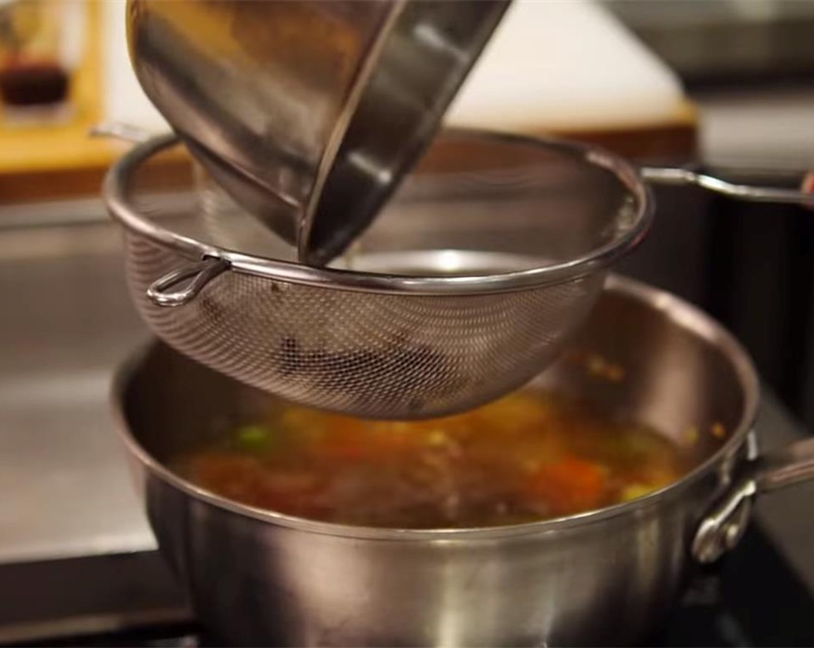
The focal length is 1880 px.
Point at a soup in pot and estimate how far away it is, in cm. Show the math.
Pixel: (440, 464)
Endpoints: (179, 472), (688, 460)
Apparent size = sqrt((688 - 179)^2 + (472 - 460)^2) = 509 px
Actual size: about 20.9 cm
Depth = focal length * actual size / apparent size = 1880 * 20.9 / 509 = 77.2 cm
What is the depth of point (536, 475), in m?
0.759
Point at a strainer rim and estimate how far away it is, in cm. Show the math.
Pixel: (391, 279)
Endpoints: (111, 214), (644, 235)
Apparent size = sqrt((644 - 111)^2 + (235 - 214)^2) = 533 px
Actual size: about 17.7 cm
Depth = focal length * actual size / apparent size = 1880 * 17.7 / 533 = 62.4 cm
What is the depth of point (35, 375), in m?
0.954
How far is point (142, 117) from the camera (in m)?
0.961
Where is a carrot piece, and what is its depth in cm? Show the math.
Pixel: (569, 486)
Endpoints: (525, 488), (606, 483)
Apparent size = sqrt((606 - 525)^2 + (488 - 483)^2) = 81 px
Actual size: about 3.3 cm
Depth = focal length * actual size / apparent size = 1880 * 3.3 / 81 = 76.6 cm
